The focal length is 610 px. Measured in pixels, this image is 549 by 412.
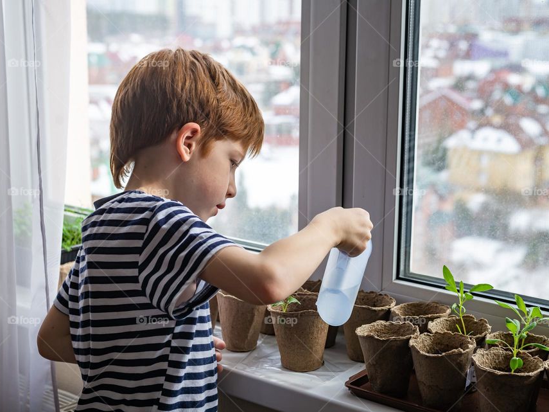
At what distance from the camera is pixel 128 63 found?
65.5 inches

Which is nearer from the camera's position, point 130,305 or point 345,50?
point 130,305

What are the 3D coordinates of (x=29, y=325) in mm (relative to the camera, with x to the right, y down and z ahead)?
(-538, 263, 1344)

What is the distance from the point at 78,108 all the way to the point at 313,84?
846mm

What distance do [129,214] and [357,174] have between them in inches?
21.9

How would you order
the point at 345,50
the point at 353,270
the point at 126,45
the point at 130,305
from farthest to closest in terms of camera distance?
1. the point at 126,45
2. the point at 345,50
3. the point at 353,270
4. the point at 130,305

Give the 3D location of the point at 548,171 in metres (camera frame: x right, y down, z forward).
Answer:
(0.46, -0.06, 1.04)

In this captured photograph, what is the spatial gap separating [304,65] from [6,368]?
944 millimetres

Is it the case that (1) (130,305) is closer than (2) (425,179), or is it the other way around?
(1) (130,305)

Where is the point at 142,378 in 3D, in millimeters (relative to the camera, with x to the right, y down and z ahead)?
(-183, 239, 851)

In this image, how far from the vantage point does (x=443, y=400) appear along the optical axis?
0.92m

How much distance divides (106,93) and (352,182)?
0.85 metres

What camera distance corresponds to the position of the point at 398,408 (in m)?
0.97

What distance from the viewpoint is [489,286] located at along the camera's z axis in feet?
3.27

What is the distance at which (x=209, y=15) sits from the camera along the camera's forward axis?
1.46 metres

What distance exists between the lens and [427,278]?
121 centimetres

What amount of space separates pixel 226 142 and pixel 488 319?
58 cm

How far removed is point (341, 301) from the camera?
3.41 feet

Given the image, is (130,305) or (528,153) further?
(528,153)

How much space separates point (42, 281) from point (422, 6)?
0.97 m

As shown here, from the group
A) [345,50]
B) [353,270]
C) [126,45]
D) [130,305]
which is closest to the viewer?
[130,305]

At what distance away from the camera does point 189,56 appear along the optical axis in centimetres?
91

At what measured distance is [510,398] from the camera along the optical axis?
2.80 ft
